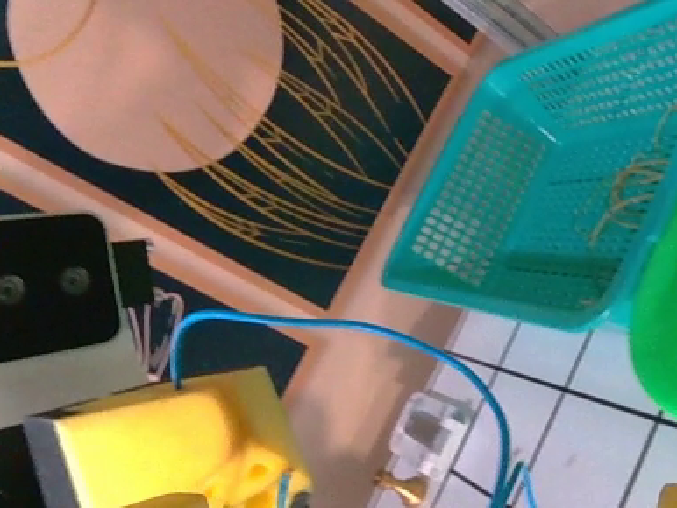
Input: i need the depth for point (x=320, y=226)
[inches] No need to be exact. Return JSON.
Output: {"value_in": 30}
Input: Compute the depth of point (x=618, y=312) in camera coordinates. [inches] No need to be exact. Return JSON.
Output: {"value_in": 14}
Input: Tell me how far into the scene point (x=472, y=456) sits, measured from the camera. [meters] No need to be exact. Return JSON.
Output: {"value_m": 0.58}
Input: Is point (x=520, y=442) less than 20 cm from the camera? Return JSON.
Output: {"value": false}
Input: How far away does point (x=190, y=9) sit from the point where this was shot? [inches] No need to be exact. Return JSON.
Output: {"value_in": 28}
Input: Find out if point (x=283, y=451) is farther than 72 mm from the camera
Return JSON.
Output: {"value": true}
